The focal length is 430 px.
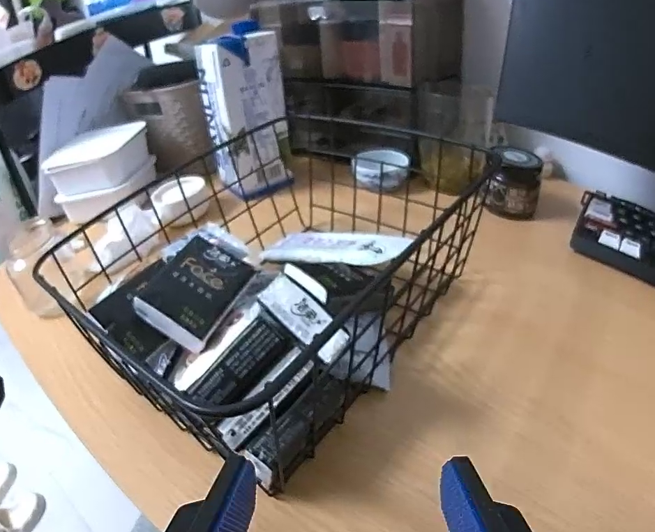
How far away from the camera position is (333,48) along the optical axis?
0.485 meters

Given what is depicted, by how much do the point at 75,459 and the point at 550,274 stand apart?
127.2 cm

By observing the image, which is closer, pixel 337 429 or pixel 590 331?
pixel 337 429

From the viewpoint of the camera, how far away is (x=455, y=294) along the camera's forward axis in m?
0.347

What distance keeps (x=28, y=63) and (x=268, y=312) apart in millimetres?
557

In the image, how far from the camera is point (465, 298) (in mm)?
342

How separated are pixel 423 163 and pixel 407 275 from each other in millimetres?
179

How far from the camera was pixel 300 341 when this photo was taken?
0.665ft

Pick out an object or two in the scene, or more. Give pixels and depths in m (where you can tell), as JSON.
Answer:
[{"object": "black wire basket", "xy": [438, 236]}, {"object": "wooden desk", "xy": [556, 389], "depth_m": 0.260}]

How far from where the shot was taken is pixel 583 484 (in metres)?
0.201

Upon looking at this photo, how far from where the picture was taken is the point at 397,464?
23.1 cm

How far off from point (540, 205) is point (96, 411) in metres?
0.498

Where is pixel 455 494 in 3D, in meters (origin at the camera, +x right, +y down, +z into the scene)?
(0.031, 0.055, 0.091)

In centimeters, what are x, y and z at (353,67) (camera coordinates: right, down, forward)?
(2.8, -24.4, 48.5)

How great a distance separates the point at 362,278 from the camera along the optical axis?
0.285 meters

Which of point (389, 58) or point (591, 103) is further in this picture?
point (389, 58)

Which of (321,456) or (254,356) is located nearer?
(254,356)

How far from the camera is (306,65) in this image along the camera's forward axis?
1.712ft
